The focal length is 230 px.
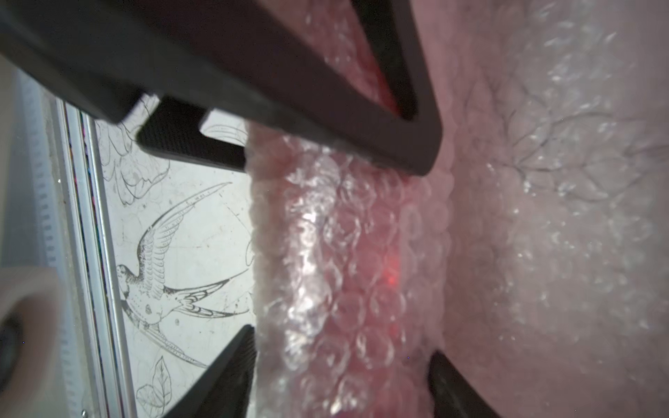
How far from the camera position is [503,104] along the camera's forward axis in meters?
0.092

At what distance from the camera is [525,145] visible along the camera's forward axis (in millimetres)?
90

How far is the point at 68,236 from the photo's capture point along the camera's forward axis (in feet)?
0.842

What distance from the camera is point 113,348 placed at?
236 millimetres

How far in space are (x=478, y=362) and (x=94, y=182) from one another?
32.9cm

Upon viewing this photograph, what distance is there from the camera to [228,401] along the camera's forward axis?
0.241 ft

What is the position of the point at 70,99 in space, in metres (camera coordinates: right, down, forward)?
(-0.068, -0.026, 0.062)

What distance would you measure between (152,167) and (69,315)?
230 millimetres

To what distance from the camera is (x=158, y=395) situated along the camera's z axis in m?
0.207

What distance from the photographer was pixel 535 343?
0.305 feet

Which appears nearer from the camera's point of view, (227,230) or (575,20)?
(575,20)

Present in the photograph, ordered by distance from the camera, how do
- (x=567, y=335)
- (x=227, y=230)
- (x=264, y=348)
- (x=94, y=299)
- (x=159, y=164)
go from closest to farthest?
(x=264, y=348) → (x=567, y=335) → (x=227, y=230) → (x=159, y=164) → (x=94, y=299)

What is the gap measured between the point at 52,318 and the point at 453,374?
44.5 cm

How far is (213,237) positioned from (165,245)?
5.5 cm

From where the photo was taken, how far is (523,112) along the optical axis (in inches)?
3.54

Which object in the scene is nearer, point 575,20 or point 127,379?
point 575,20

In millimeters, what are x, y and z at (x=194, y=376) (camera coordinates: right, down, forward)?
(-106, 125, 183)

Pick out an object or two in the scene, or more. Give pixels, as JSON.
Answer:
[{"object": "red bottle", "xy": [389, 277]}]
